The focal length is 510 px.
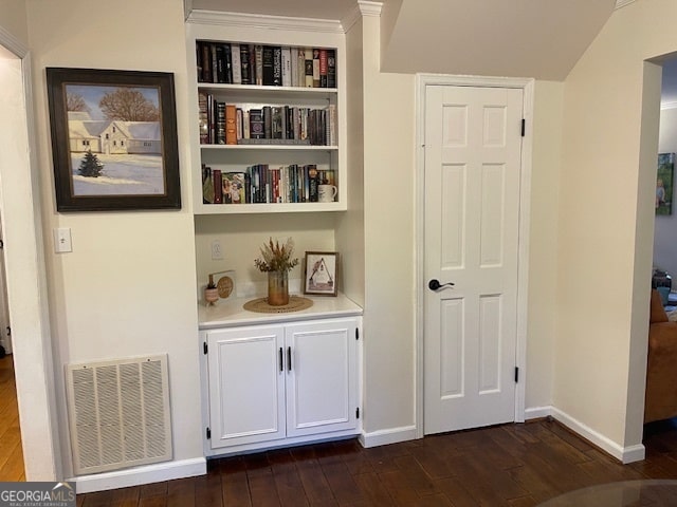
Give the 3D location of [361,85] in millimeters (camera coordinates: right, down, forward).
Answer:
(121, -895, 2689)

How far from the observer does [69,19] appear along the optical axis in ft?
7.34

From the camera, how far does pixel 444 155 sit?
2.83m

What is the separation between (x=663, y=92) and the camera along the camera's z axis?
5152 millimetres

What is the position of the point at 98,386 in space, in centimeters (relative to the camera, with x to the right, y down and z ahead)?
(-115, 64, 243)

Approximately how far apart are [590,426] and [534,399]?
36 centimetres

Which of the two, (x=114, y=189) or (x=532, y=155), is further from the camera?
(x=532, y=155)

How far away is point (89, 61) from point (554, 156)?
2.53m

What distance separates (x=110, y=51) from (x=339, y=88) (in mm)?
1208

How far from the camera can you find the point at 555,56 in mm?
2783

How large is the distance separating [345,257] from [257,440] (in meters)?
1.16

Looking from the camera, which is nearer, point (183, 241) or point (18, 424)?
point (183, 241)

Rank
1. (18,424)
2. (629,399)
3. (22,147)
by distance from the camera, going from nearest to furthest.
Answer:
(22,147) < (629,399) < (18,424)

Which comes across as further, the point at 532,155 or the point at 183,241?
the point at 532,155

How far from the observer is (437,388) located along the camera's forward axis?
2.97 metres

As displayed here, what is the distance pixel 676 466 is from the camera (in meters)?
2.62

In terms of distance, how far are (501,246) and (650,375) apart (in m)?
1.06

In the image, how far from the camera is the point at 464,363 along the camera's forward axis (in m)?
3.01

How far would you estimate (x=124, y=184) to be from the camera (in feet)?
7.74

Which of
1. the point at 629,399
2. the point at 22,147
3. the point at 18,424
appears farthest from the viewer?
the point at 18,424

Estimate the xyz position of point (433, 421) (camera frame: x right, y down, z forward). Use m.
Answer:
(0.56, 1.00, 2.99)

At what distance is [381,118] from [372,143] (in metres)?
0.14

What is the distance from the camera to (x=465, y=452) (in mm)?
2814
